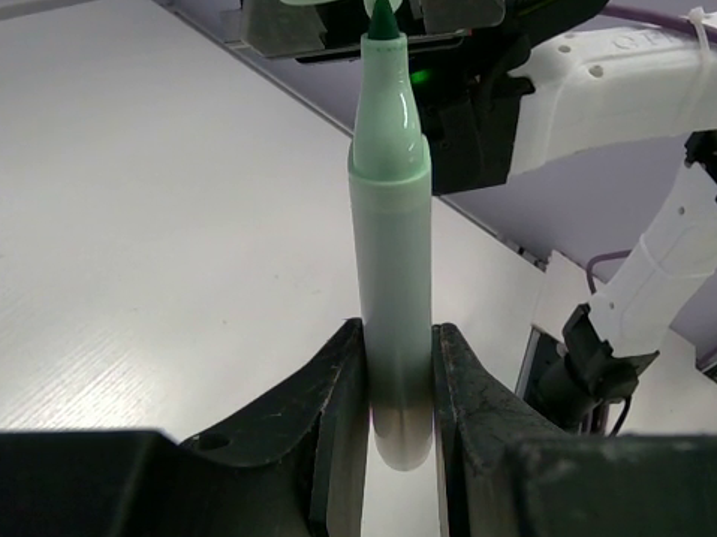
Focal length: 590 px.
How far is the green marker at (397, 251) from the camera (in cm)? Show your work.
Actual size: about 1.4 cm
Opposite edges: (356, 252), (429, 251)
Apparent size = sqrt((429 - 356)^2 + (252 - 251)^2) = 73 px
Distance = focal length * actual size / apparent size = 590 * 1.4 / 73 = 11.3 cm
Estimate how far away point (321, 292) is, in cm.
60.8
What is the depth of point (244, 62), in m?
0.84
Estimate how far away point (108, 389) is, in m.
0.43
